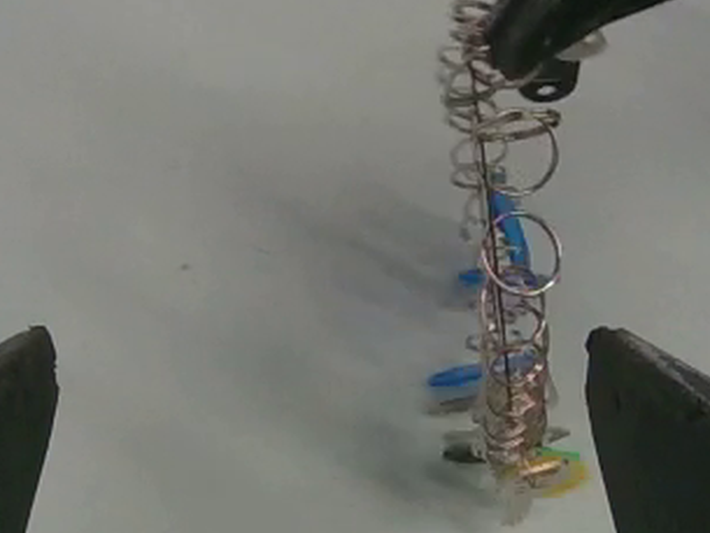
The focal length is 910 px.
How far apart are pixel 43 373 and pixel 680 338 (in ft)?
1.143

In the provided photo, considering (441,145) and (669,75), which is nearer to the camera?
(441,145)

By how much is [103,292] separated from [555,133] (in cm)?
24.5

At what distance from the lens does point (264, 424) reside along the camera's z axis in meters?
0.384

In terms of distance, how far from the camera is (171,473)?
37.0cm

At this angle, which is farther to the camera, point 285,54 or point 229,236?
point 285,54

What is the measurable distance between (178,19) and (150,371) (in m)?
0.215

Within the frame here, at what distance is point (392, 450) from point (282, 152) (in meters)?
0.164

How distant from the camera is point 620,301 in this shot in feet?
1.425

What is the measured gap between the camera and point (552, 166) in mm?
464

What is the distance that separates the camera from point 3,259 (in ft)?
1.363

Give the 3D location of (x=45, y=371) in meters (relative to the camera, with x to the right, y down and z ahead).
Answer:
(-0.050, 0.017, 0.145)

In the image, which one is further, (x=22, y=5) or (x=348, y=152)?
(x=22, y=5)

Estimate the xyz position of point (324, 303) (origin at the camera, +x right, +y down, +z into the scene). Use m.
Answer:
(-0.014, 0.017, 0.417)

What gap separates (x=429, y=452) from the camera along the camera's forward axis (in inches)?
15.13

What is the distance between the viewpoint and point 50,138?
455 mm

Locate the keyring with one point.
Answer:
[506, 261]

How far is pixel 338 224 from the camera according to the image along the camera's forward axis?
441 millimetres
